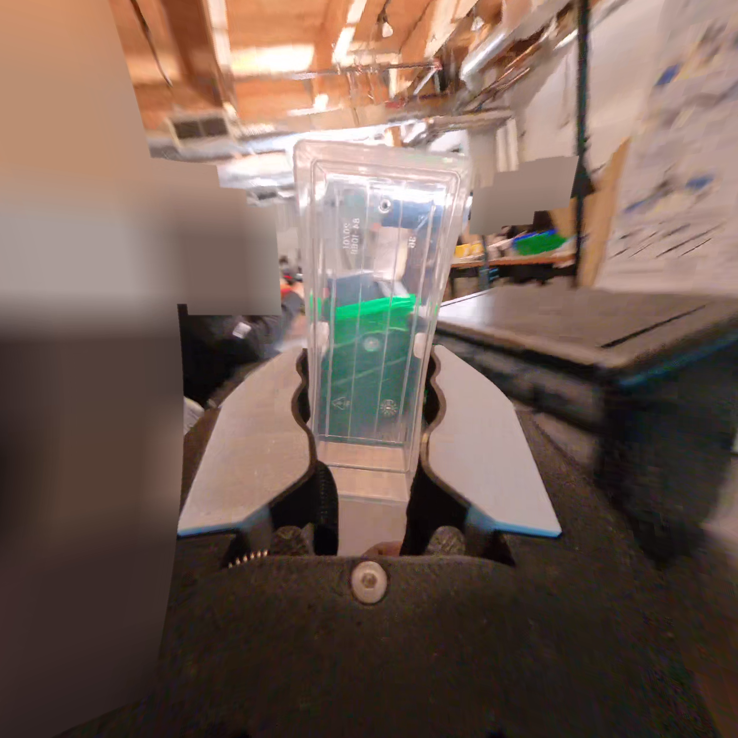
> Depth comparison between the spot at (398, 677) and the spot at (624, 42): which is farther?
spot at (624, 42)
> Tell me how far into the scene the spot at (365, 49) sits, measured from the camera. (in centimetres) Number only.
412.9
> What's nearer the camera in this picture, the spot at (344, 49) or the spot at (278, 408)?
spot at (278, 408)
